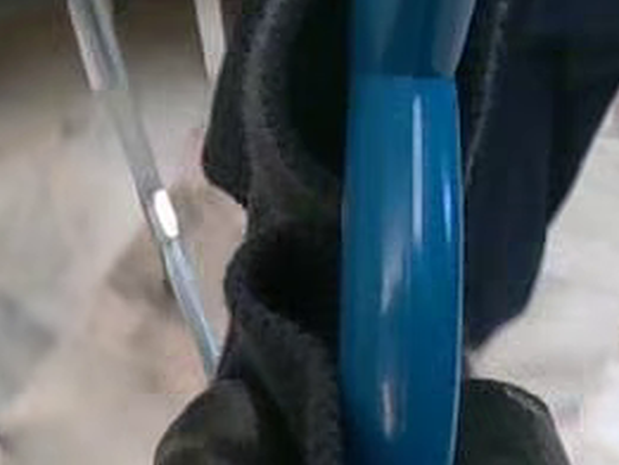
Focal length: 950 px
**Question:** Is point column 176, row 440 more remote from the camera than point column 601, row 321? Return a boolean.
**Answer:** False

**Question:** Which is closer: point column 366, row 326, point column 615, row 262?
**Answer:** Point column 366, row 326

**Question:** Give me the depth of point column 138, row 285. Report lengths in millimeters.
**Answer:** 1164mm

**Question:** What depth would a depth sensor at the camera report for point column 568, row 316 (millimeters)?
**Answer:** 1096mm

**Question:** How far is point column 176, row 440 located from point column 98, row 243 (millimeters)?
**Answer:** 1182mm

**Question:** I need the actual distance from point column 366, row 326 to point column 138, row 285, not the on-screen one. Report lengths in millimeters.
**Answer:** 1116mm

